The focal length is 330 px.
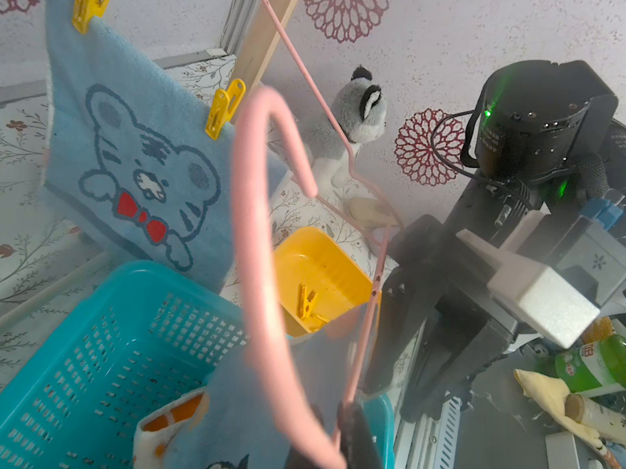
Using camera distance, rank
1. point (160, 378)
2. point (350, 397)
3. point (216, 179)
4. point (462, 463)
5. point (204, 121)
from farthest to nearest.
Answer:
1. point (462, 463)
2. point (160, 378)
3. point (216, 179)
4. point (204, 121)
5. point (350, 397)

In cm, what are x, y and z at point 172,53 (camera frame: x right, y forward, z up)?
(-29.0, 72.3, 35.6)

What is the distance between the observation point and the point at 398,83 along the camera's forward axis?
719 mm

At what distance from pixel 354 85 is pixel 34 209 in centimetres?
50.0

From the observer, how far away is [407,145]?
773 millimetres

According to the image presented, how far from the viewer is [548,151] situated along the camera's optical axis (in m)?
0.196

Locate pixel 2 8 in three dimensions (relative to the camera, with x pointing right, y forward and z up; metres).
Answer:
(-0.389, 0.452, 0.269)

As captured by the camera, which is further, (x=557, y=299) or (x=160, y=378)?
(x=160, y=378)

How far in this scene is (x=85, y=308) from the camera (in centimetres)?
32.2

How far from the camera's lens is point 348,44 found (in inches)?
28.86

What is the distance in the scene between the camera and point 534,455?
0.636 meters

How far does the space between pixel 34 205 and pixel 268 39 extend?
1.111ft

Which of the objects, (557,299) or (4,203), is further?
(4,203)

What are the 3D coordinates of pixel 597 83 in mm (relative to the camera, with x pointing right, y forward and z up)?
(170, 184, 84)

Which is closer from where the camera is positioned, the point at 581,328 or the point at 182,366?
the point at 581,328

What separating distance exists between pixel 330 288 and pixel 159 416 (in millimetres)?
315

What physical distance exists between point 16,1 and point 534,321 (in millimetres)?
655

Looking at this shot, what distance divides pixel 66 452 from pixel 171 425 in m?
0.087

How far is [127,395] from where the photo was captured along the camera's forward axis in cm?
37.2

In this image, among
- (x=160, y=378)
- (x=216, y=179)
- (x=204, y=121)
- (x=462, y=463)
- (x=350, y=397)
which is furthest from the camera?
(x=462, y=463)

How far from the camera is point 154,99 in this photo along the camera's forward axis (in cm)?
31.5

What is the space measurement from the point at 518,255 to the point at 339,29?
2.356 feet

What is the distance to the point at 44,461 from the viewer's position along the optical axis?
315 millimetres
